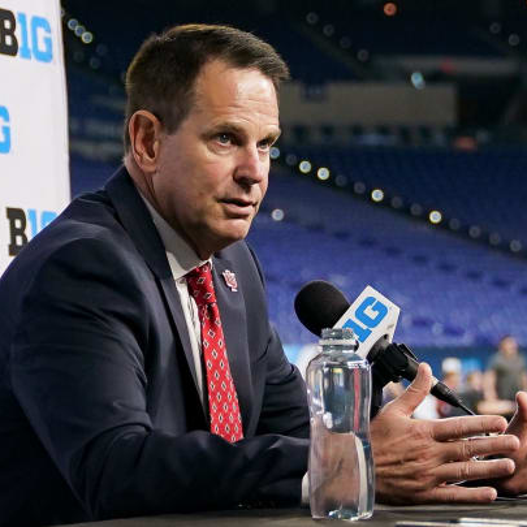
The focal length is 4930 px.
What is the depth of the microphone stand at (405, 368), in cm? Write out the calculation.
Opposite edges: (372, 410), (472, 410)
Real span across the view ≈ 10.4 cm
Span in pixels = 472 - 372 = 100 px
Distance from the camera = focal length · real span / span in pixels = 4930 · 10.4 / 100 = 512.7 cm
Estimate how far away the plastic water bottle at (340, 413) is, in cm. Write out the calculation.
Opposite edges: (338, 328), (341, 520)
Real span across the view ≈ 19.2 cm
Span in pixels = √((341 - 338)² + (520 - 328)²) = 192 px
Distance from the camera = focal length · real span / span in pixels = 4930 · 19.2 / 192 = 493.0 cm
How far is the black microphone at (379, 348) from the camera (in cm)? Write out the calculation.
Opposite edges: (297, 292), (474, 414)
Real span across the view ≈ 22.4 cm
Span in pixels = √((474 - 297)² + (414 - 292)²) = 215 px
Distance from the camera = focal length · real span / span in pixels = 4930 · 22.4 / 215 = 513.6 cm
